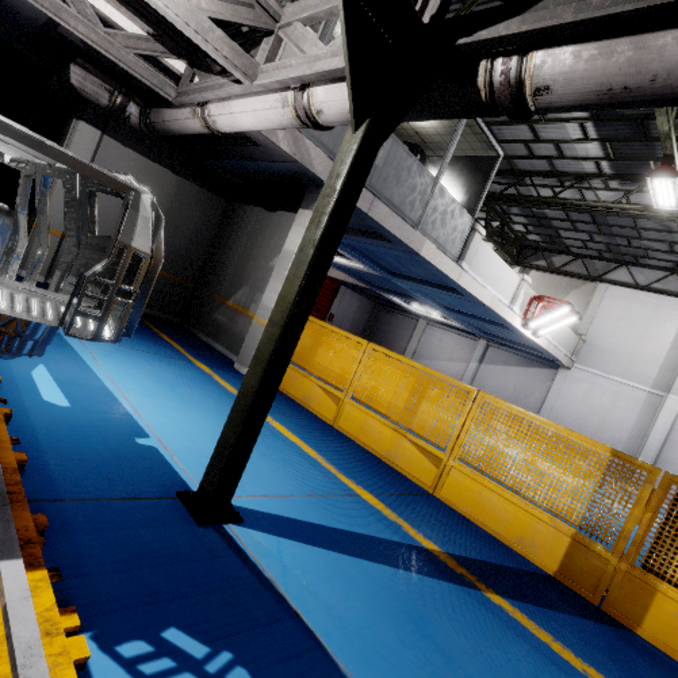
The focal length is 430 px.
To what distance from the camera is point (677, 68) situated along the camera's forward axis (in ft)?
6.81

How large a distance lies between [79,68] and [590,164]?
548 inches

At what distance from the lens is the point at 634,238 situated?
17304 millimetres

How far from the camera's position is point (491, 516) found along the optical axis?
5.21 metres

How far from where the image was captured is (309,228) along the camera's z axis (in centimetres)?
295

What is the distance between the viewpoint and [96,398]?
4088 mm

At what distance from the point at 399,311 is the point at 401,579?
958 inches

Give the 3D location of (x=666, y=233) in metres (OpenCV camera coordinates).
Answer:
(11.75, -3.80, 16.06)

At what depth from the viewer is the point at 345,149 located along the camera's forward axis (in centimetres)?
291

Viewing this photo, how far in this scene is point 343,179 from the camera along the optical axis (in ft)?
9.36

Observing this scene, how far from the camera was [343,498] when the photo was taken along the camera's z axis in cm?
428

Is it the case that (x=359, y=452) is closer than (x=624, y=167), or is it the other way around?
(x=359, y=452)

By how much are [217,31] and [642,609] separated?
6.63 metres

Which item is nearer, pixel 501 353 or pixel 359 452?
pixel 359 452

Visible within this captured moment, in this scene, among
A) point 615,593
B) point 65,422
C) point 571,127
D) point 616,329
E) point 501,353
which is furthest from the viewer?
point 501,353

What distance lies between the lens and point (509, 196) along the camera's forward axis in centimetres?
1580

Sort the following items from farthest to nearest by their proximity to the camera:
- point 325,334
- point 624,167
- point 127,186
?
1. point 624,167
2. point 325,334
3. point 127,186

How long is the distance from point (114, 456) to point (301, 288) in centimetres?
190

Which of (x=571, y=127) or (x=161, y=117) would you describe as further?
(x=571, y=127)

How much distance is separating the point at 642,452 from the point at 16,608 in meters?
21.1

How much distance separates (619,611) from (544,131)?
42.2 feet

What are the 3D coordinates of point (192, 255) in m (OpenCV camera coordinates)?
(-3.63, -2.08, 10.59)

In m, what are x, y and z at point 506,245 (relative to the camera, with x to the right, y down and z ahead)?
(8.36, -4.67, 22.02)
